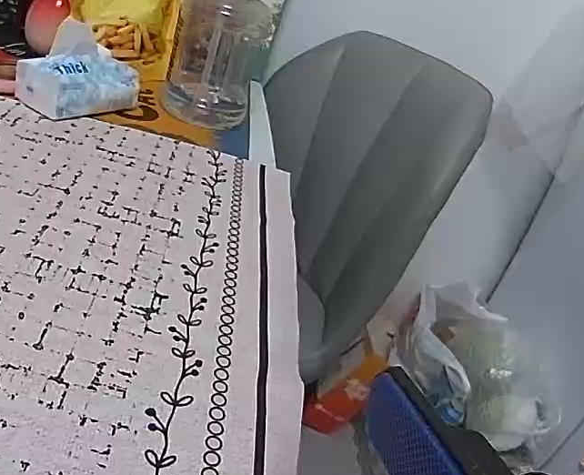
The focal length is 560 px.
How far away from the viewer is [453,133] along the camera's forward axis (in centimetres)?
81.8

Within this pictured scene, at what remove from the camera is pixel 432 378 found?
114.7 centimetres

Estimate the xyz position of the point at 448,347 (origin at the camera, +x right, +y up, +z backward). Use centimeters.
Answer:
(34.3, -22.9, -115.1)

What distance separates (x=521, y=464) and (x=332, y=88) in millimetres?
811

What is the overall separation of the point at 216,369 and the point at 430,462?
282 mm

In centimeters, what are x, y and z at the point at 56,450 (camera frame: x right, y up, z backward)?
(-11.9, -11.6, -26.4)

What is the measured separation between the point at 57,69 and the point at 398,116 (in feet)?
1.95

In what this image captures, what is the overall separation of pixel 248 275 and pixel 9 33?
67.9 centimetres

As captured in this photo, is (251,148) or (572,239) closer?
(251,148)

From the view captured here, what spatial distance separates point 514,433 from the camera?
98.2 centimetres

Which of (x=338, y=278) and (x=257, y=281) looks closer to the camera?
(x=257, y=281)

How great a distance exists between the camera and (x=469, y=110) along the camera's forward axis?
2.730 ft

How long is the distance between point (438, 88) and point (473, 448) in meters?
0.88

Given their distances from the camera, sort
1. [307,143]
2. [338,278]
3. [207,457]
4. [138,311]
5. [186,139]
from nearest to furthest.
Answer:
1. [207,457]
2. [138,311]
3. [186,139]
4. [338,278]
5. [307,143]

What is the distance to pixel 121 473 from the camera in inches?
10.61

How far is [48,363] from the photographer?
31.0 centimetres

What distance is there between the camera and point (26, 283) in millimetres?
360

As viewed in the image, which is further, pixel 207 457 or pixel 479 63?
pixel 479 63

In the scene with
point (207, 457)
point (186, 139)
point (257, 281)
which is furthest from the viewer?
point (186, 139)

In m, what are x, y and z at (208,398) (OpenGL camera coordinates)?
(-0.049, -0.101, -0.341)

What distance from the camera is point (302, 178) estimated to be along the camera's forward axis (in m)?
1.08

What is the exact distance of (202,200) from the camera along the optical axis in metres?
0.55

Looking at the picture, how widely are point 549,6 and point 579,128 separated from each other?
0.26 meters
